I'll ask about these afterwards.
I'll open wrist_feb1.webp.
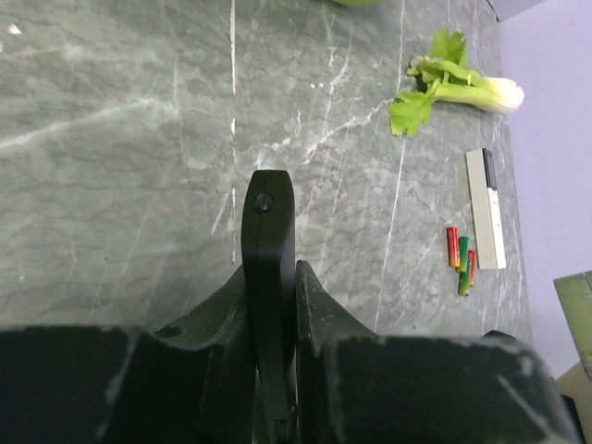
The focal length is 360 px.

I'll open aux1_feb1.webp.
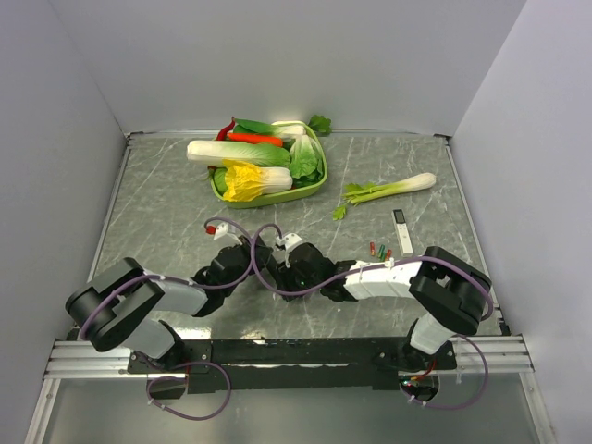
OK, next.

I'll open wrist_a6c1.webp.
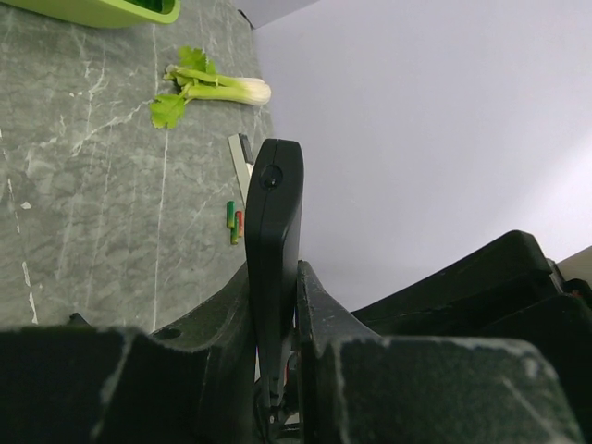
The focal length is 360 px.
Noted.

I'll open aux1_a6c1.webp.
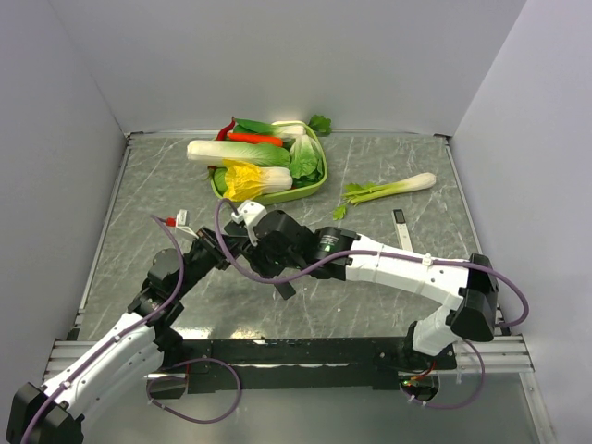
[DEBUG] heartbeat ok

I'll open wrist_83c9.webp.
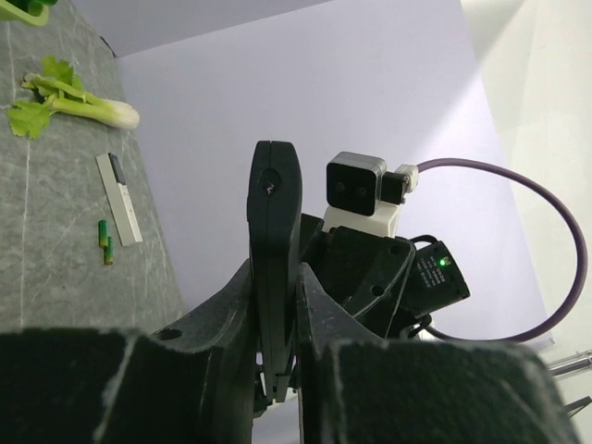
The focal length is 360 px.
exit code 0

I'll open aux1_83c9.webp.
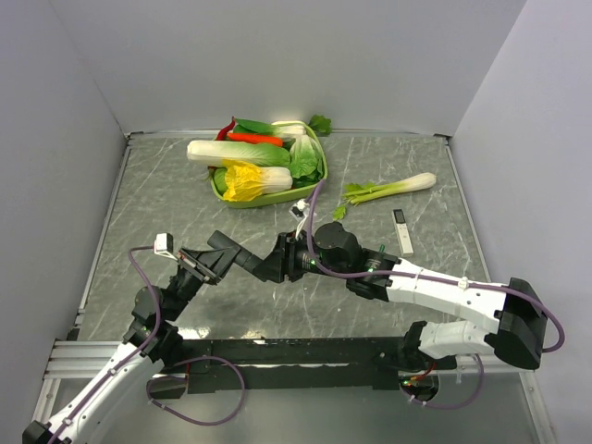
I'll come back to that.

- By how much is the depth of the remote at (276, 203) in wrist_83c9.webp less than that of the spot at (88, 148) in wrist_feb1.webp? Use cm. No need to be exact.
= 6
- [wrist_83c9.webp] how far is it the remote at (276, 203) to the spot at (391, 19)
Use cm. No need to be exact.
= 100
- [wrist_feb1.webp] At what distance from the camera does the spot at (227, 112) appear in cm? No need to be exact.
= 20
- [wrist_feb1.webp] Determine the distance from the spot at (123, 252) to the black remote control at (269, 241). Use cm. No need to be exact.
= 10
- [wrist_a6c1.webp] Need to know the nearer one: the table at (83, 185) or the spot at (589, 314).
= spot at (589, 314)
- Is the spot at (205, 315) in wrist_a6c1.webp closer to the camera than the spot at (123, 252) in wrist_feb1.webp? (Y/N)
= Y
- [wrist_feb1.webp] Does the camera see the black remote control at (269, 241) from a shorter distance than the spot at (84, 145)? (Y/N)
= Y
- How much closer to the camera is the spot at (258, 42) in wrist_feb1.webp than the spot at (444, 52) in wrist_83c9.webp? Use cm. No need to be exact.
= 69
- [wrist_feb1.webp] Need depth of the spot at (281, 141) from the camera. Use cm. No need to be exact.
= 23
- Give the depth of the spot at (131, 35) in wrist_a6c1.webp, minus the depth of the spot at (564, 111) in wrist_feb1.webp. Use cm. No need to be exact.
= -20
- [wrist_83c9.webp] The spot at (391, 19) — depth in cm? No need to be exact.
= 91
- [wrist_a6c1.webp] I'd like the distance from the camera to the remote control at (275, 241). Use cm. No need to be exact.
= 8
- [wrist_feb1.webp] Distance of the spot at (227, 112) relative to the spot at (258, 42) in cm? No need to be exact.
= 6
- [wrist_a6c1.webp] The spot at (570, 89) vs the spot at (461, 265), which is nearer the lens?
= spot at (461, 265)
